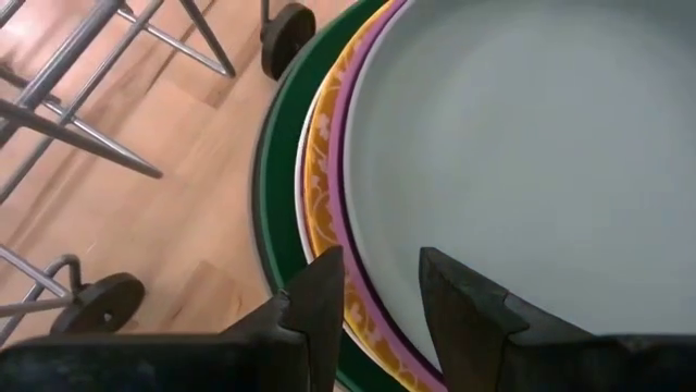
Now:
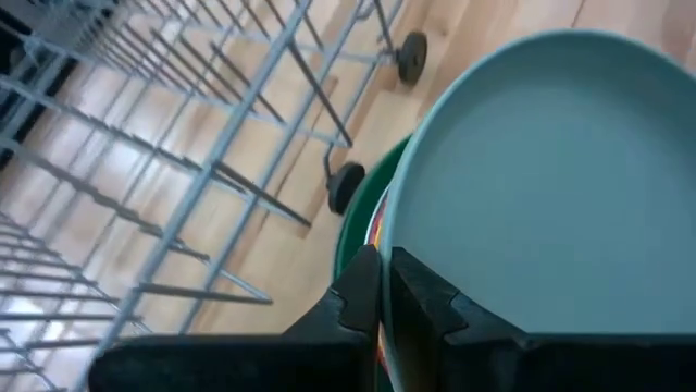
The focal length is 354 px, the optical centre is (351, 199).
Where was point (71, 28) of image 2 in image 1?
out of view
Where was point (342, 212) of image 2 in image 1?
[277, 77]
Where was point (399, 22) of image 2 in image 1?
out of view
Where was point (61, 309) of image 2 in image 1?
out of view
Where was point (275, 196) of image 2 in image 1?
[181, 42]
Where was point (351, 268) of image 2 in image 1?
on the gripper
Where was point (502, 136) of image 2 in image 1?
out of view
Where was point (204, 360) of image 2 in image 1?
on the gripper
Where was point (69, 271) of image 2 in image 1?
out of view
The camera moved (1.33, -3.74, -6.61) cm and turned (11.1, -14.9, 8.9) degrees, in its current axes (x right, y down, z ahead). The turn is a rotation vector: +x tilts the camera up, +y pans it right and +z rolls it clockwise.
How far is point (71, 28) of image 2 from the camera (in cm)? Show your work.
In image 1: out of view, so can't triangulate
Depth ≈ 47.2 cm
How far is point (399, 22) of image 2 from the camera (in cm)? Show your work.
In image 1: out of view, so can't triangulate
Depth ≈ 35.0 cm
